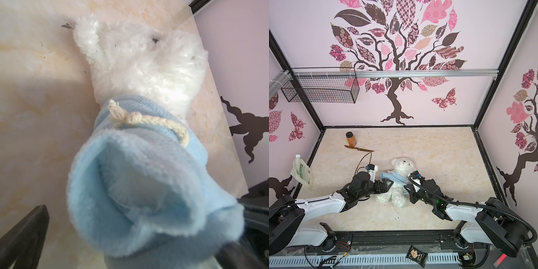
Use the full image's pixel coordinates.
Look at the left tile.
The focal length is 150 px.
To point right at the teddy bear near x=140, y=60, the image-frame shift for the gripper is up.
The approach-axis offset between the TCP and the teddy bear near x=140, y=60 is 0.09 m.
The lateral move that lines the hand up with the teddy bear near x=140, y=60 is 0.03 m right.
